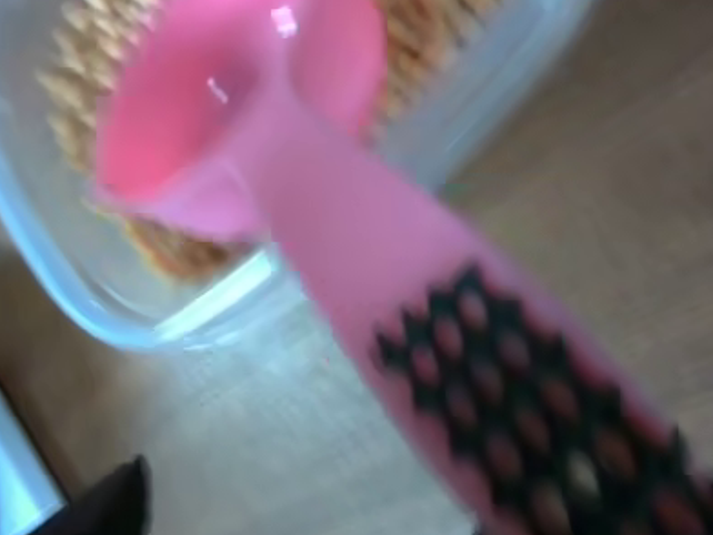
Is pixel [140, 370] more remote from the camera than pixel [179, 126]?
Yes.
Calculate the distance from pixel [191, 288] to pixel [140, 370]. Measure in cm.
Roughly 10.7 centimeters.
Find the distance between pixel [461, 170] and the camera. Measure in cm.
That's 17.4 centimeters.
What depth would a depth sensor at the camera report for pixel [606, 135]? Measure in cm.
Roughly 15.6 centimeters from the viewpoint.
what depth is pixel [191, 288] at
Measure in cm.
16.2 centimeters or so.
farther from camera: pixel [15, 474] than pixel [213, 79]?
Yes.
